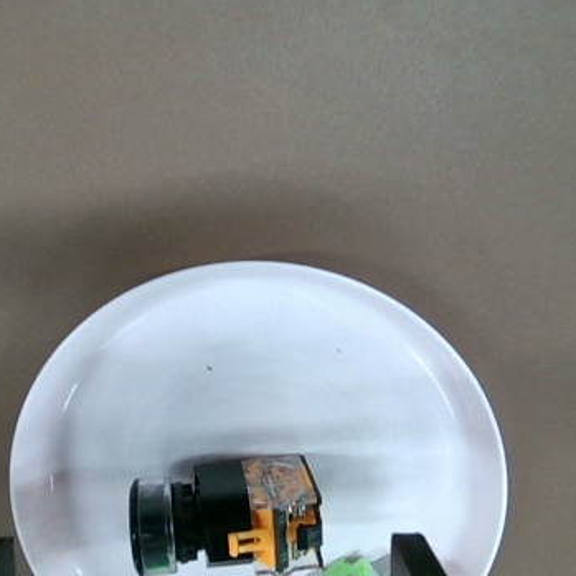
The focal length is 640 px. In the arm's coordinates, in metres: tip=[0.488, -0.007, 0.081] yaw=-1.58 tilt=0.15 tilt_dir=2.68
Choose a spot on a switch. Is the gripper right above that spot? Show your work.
Switch: pixel (226, 515)
Spot straight below the gripper: (229, 412)
Error right in the image: about 0.002 m
Error up in the image: about -0.024 m
Image right, in the arm's axes = (cos(yaw), sin(yaw)) = (cos(-1.58), sin(-1.58)) = (-0.009, -1.000)
Image up, in the arm's axes = (-sin(yaw), cos(yaw)) = (1.000, -0.009)
Move = error right * image right + error up * image up = 0.002 * (-0.009, -1.000) + (-0.024) * (1.000, -0.009) = (-0.024, -0.002) m
New position = tip + move = (0.488, -0.007) + (-0.024, -0.002) = (0.464, -0.009) m
Length of the move = sqrt((-0.024)^2 + (-0.002)^2) = 0.024 m
Lined up (within 0.02 m)? 0.024 >= 0.02, so no
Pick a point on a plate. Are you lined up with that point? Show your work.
Plate: pixel (258, 352)
Spot straight below the gripper: (229, 412)
Error right in the image: about 0.012 m
Error up in the image: about 0.025 m
Image right, in the arm's axes = (cos(yaw), sin(yaw)) = (cos(-1.58), sin(-1.58)) = (-0.009, -1.000)
Image up, in the arm's axes = (-sin(yaw), cos(yaw)) = (1.000, -0.009)
Move = error right * image right + error up * image up = 0.012 * (-0.009, -1.000) + 0.025 * (1.000, -0.009) = (0.025, -0.012) m
New position = tip + move = (0.488, -0.007) + (0.025, -0.012) = (0.513, -0.019) m
Length of the move = sqrt(0.025^2 + (-0.012)^2) = 0.028 m
Lined up (within 0.02 m)? 0.028 >= 0.02, so no
